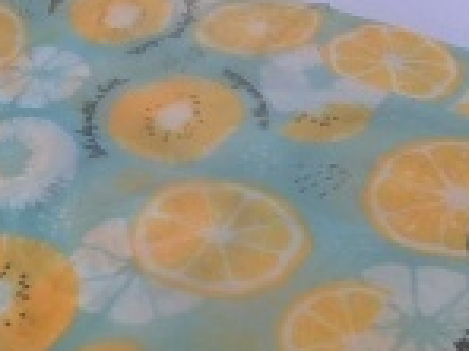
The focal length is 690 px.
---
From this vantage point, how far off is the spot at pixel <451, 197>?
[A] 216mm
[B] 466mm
A
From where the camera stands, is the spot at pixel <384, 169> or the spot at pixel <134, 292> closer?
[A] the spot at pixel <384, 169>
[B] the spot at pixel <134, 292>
B
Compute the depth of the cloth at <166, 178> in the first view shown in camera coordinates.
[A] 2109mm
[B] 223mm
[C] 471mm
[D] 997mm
B
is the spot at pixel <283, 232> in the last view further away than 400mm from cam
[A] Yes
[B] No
B
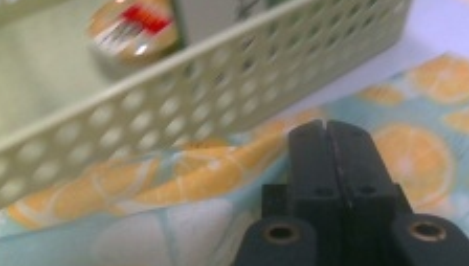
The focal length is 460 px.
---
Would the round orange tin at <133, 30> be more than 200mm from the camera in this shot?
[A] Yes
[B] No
A
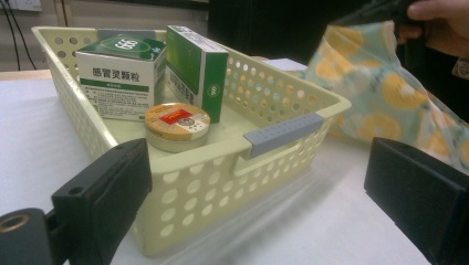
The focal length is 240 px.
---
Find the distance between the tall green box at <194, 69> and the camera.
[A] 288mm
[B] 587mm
A
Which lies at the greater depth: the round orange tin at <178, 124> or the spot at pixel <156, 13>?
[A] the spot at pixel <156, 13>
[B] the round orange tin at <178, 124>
A
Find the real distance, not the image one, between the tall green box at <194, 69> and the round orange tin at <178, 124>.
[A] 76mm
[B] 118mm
A
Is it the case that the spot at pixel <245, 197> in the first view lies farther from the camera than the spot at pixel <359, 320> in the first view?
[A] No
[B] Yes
B
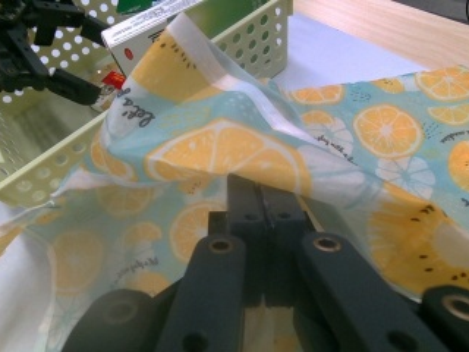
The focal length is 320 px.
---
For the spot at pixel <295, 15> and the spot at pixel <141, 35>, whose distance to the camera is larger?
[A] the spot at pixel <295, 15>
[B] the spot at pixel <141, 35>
A
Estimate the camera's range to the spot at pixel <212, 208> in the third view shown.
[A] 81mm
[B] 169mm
B
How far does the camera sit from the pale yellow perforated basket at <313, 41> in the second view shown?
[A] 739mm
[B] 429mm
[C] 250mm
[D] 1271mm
C
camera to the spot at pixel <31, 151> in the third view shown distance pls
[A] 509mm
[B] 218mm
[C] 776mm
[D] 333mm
B
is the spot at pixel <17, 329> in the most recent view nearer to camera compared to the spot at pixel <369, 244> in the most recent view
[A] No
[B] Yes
A
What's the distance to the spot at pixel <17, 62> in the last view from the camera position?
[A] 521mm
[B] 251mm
B
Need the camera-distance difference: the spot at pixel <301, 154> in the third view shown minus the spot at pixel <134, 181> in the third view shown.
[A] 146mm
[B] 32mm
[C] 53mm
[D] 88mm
A
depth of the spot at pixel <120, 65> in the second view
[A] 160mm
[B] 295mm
B
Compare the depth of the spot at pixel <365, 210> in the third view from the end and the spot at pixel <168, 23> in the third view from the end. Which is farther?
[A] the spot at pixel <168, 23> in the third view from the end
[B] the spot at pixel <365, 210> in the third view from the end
A
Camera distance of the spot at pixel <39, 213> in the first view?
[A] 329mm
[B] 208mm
B
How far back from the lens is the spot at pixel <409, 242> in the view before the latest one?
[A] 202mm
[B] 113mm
A
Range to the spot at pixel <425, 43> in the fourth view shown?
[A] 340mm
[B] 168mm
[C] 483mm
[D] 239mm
A
